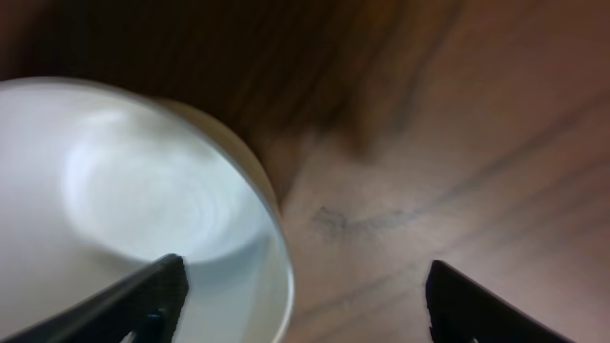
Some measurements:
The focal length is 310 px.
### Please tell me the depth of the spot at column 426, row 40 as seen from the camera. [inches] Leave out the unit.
4.3

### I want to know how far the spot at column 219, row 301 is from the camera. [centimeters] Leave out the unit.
15.4

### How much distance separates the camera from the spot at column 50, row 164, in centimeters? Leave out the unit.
13.1

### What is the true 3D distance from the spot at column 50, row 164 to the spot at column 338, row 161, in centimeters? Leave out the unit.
12.3

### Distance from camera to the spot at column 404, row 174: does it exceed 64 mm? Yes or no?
yes

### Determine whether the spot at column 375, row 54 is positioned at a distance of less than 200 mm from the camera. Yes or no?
yes

